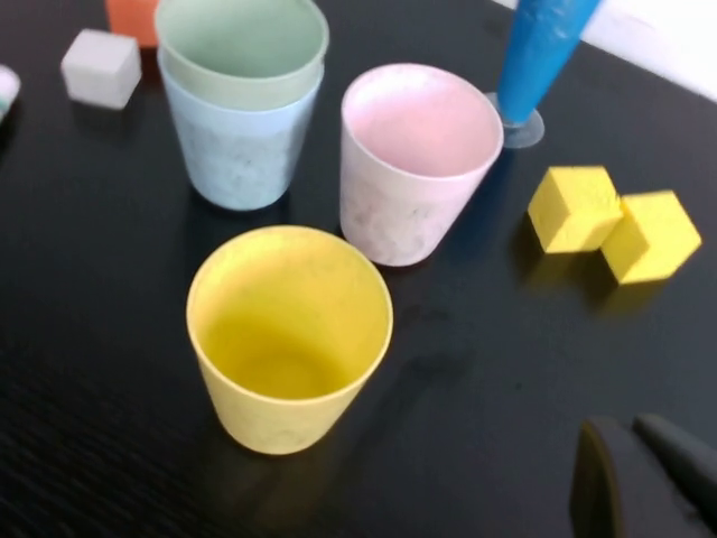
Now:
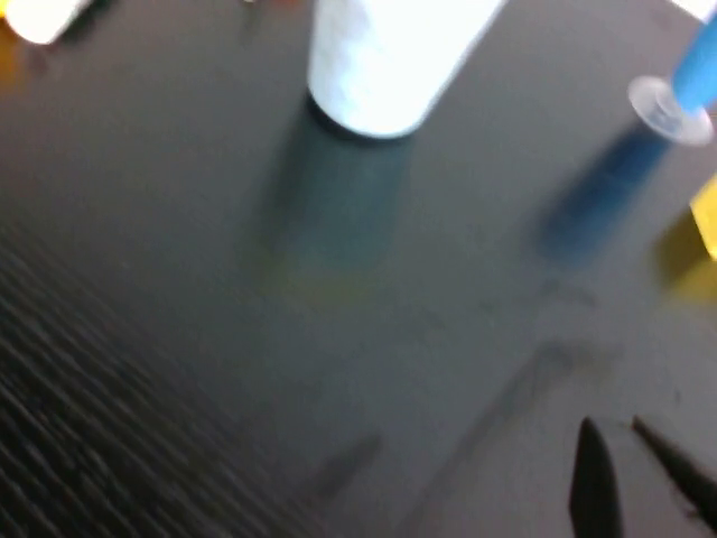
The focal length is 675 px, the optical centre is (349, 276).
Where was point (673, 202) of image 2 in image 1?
[514, 211]
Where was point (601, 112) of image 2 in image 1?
hidden
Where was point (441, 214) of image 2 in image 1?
hidden
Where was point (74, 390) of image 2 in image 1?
[39, 479]
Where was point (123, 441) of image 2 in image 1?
[82, 510]
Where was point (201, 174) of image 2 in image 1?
[114, 274]
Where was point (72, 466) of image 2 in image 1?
[47, 537]
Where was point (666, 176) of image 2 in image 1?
[510, 189]
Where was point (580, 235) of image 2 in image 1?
[437, 260]
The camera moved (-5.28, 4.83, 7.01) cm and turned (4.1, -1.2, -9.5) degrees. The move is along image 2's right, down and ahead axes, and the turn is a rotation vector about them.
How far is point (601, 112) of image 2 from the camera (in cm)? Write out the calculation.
Match in image 1: hidden, so can't triangulate
Estimated depth ≈ 39.0 cm
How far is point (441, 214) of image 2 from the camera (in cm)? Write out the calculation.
Match in image 1: hidden, so can't triangulate
Estimated depth ≈ 31.0 cm
